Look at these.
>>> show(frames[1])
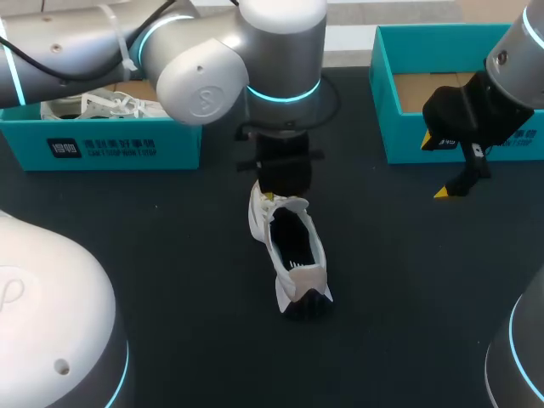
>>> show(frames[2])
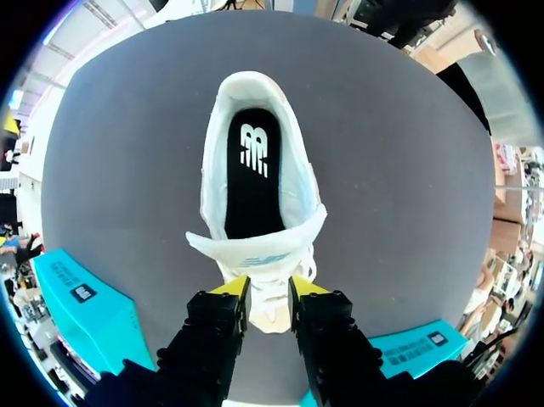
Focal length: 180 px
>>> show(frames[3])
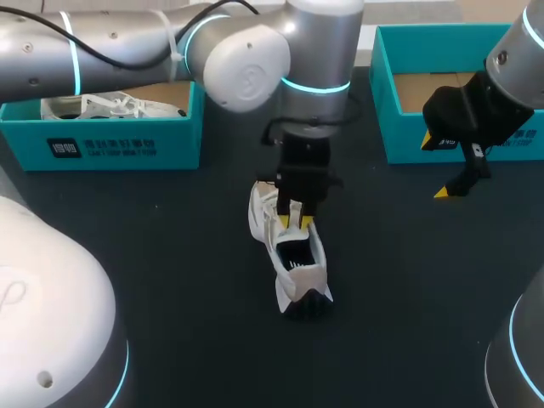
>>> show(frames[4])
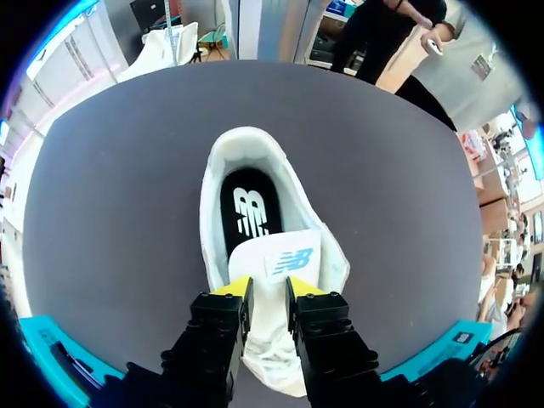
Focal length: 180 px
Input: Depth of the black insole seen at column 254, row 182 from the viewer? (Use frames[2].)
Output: 0.190 m.
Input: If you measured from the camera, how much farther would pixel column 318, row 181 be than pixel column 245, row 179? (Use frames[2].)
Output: 0.038 m.
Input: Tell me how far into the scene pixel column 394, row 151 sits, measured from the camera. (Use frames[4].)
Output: 0.275 m.
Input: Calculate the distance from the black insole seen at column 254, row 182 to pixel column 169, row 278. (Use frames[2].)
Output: 0.205 m.
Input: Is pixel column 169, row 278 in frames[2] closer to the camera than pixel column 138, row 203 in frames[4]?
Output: No.
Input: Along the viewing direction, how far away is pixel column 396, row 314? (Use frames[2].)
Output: 0.244 m.
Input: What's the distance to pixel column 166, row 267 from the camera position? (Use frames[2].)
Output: 0.236 m.
